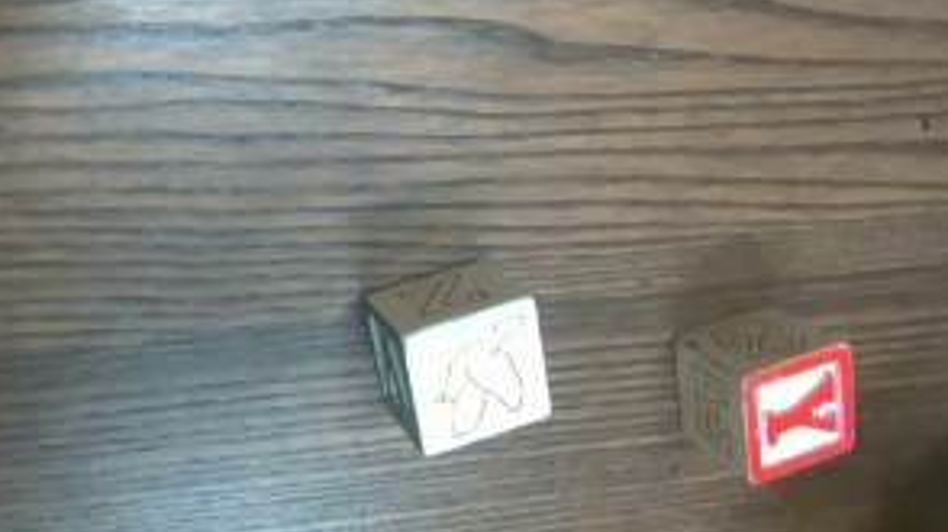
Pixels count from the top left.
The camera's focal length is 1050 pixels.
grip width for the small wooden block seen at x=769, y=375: 4.0 cm
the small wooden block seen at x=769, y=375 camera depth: 24.4 cm
